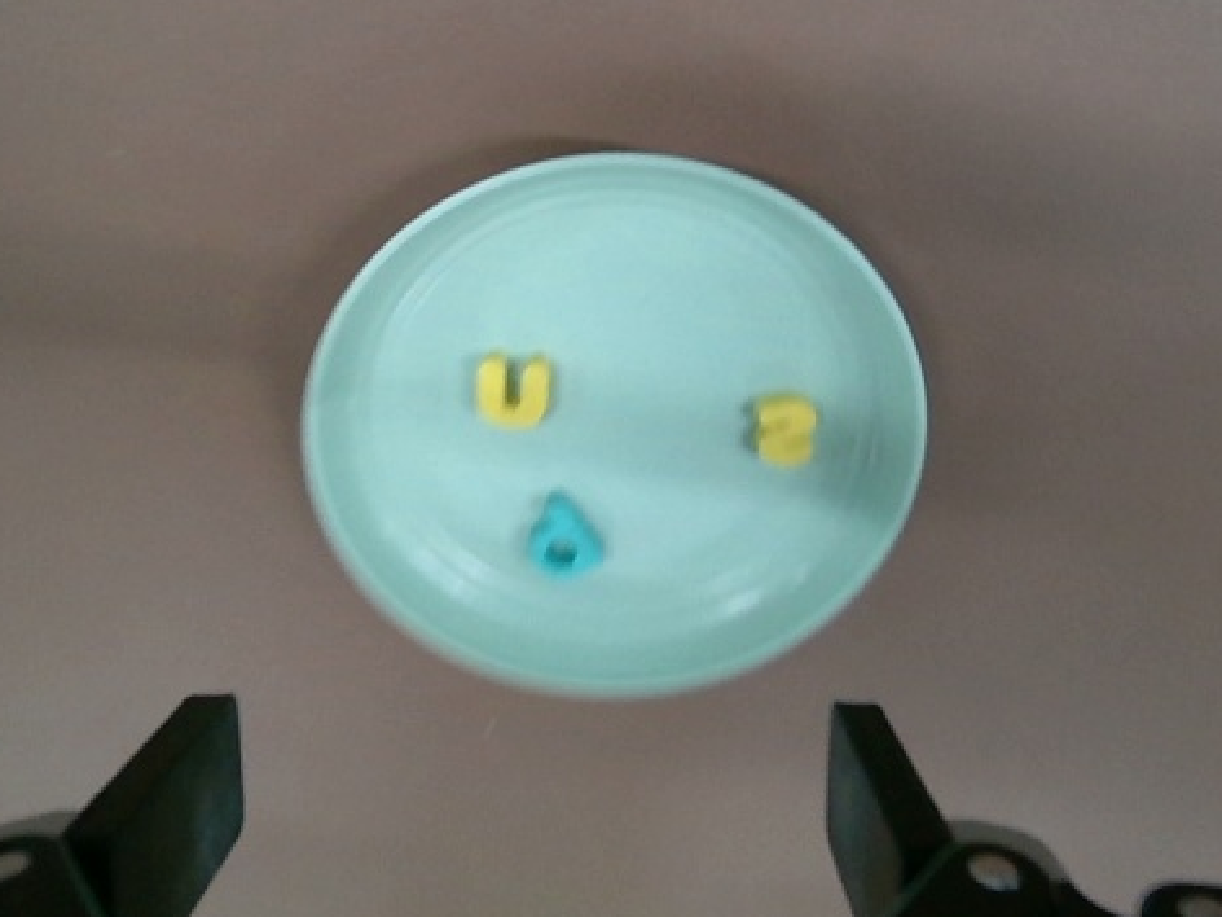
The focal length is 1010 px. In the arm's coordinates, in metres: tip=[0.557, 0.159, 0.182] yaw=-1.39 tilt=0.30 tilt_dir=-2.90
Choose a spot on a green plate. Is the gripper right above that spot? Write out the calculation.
Green plate: at (617, 252)
Going straight down, the gripper lands at: (559, 322)
Error right in the picture ≈ 0.019 m
Error up in the picture ≈ 0.023 m
Picture right, in the arm's axes = (cos(yaw), sin(yaw)) = (cos(-1.39), sin(-1.39)) = (0.180, -0.984)
Picture up, in the arm's axes = (-sin(yaw), cos(yaw)) = (0.984, 0.180)
Move = error right · picture right + error up · picture up = 0.019 · (0.180, -0.984) + 0.023 · (0.984, 0.180) = (0.026, -0.015) m
New position = tip + move = (0.557, 0.159) + (0.026, -0.015) = (0.583, 0.144) m
Length of the move = √(0.026² + (-0.015)²) = 0.030 m
Lined up (within 0.02 m)? 0.030 ≥ 0.02, so no
